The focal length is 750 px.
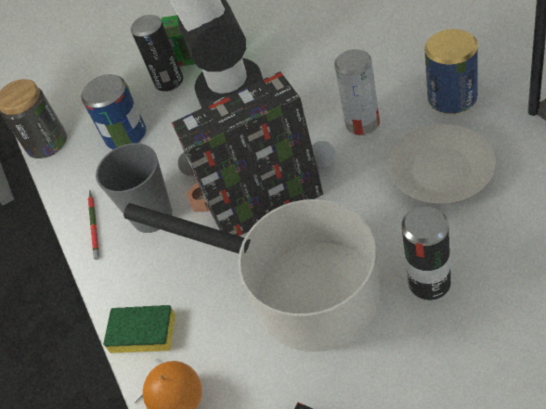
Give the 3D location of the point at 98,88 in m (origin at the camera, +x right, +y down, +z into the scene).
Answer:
(-0.275, -0.183, 1.177)

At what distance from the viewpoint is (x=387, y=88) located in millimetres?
1205

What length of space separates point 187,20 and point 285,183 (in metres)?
0.291

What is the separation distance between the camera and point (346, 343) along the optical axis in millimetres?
947

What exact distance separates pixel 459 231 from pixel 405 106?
25.0 cm

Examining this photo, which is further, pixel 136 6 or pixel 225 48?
pixel 136 6

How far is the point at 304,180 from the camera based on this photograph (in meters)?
1.058

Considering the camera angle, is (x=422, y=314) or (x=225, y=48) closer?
(x=422, y=314)

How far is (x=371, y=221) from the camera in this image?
3.456 ft

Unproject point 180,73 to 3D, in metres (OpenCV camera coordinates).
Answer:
(-0.161, -0.228, 1.300)

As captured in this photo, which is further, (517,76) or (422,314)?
(517,76)

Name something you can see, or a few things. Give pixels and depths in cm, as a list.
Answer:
- box [251, 153]: 97.6 cm
- pot [298, 269]: 102.4 cm
- can [451, 70]: 107.0 cm

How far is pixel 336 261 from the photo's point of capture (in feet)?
3.346

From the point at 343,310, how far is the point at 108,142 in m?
0.540

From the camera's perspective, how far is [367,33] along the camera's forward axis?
129.5cm

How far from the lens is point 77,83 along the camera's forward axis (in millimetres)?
1372

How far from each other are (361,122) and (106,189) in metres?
0.388

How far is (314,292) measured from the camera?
0.997 meters
